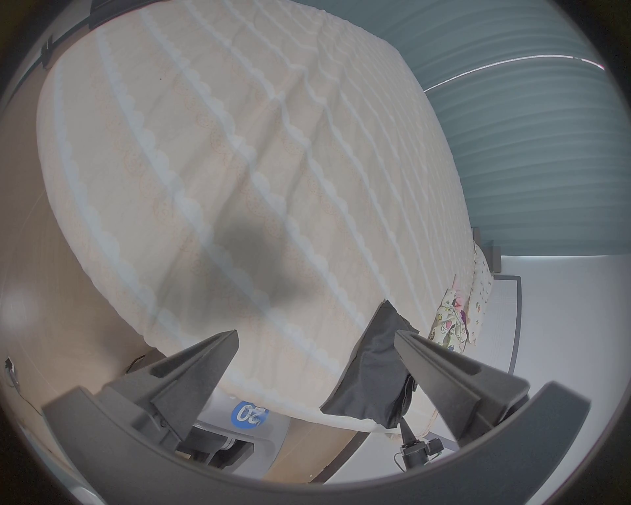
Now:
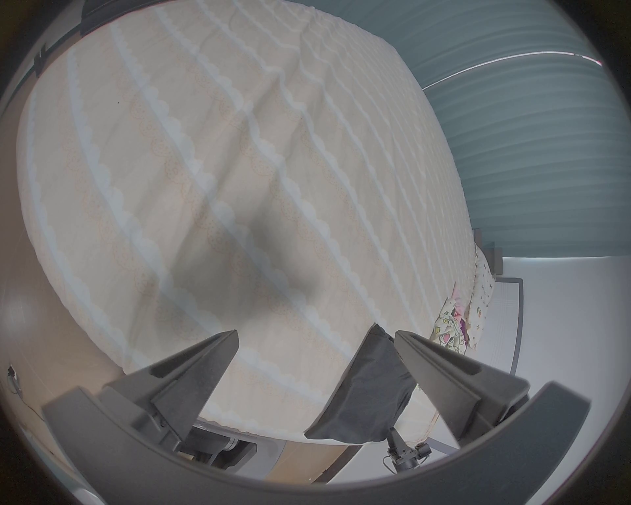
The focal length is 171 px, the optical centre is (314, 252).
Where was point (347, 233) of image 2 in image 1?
[361, 212]
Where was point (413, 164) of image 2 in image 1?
[416, 158]
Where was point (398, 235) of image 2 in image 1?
[403, 221]
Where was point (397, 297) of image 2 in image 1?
[403, 277]
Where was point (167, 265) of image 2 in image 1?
[208, 222]
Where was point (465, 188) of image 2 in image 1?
[464, 187]
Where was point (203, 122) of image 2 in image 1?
[242, 104]
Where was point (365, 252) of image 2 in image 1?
[376, 231]
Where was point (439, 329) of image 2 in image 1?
[441, 316]
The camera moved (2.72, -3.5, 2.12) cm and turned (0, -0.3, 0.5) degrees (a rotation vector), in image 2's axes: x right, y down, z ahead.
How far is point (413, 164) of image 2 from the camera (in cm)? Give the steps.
Match in image 1: (416, 158)
Lens distortion: too large to triangulate
Depth by eye ≈ 36.5 cm
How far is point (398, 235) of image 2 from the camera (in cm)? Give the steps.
Match in image 1: (403, 221)
Lens distortion: too large to triangulate
Depth by eye ≈ 30.1 cm
